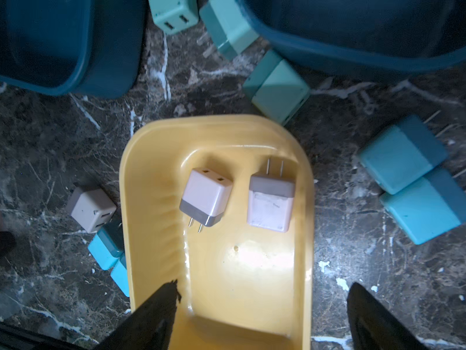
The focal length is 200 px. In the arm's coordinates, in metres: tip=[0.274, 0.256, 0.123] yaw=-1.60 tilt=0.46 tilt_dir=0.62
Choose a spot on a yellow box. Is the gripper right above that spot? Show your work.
Yellow box: at (141, 197)
Where the gripper would land: (288, 229)
Offset right in the image ~ -0.142 m
Offset up in the image ~ 0.022 m
Image right, in the arm's axes = (cos(yaw), sin(yaw)) = (cos(-1.60), sin(-1.60)) = (-0.029, -1.000)
Image up, in the arm's axes = (-sin(yaw), cos(yaw)) = (1.000, -0.029)
Move = offset right * image right + offset up * image up = -0.142 * (-0.029, -1.000) + 0.022 * (1.000, -0.029) = (0.026, 0.141) m
Target = tip + move = (0.274, 0.256) + (0.026, 0.141) = (0.300, 0.397) m
Distance to move = sqrt(0.026**2 + 0.141**2) = 0.143 m
Lined up (within 0.02 m)? 0.143 >= 0.02, so no
